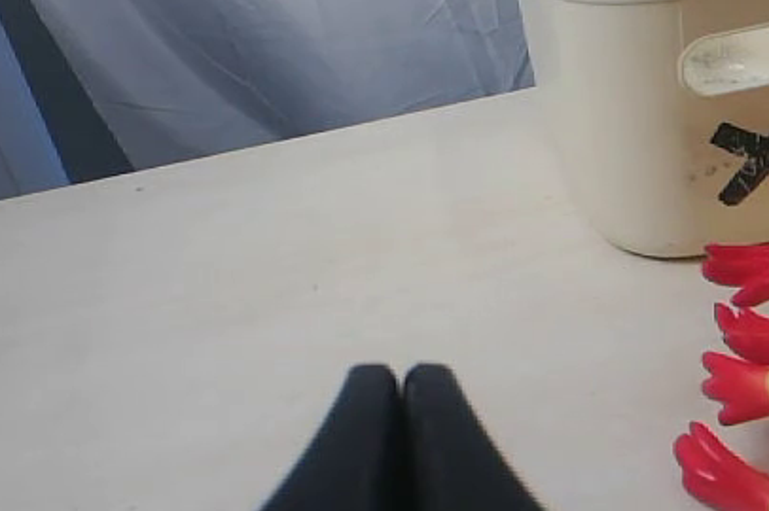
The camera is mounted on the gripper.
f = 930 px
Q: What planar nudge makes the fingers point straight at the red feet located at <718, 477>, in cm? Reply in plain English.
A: Shift it 11.0 centimetres to the right and 13.6 centimetres down.
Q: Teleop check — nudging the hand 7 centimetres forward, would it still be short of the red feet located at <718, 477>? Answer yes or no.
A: Yes
